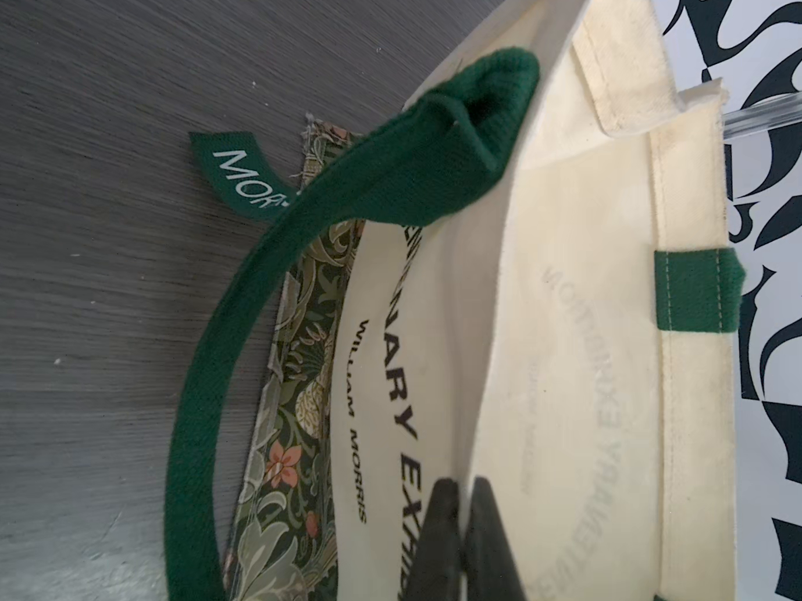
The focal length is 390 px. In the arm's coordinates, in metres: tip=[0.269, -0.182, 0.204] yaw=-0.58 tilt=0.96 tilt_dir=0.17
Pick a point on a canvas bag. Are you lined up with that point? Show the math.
Canvas bag: at (531, 365)
Going straight down, the gripper lands at: (405, 491)
Gap right in the picture ≈ 0.126 m
Gap up in the picture ≈ 0.024 m
Picture right, in the arm's axes = (cos(yaw), sin(yaw)) = (cos(-0.58), sin(-0.58)) = (0.836, -0.548)
Picture up, in the arm's axes = (-sin(yaw), cos(yaw)) = (0.548, 0.836)
Move = gap right × picture right + gap up × picture up = 0.126 × (0.836, -0.548) + 0.024 × (0.548, 0.836) = (0.118, -0.049) m
New position = tip + move = (0.269, -0.182) + (0.118, -0.049) = (0.387, -0.231) m
Distance to move = √(0.118² + (-0.049)²) = 0.128 m
Lined up (within 0.02 m)? 0.128 ≥ 0.02, so no
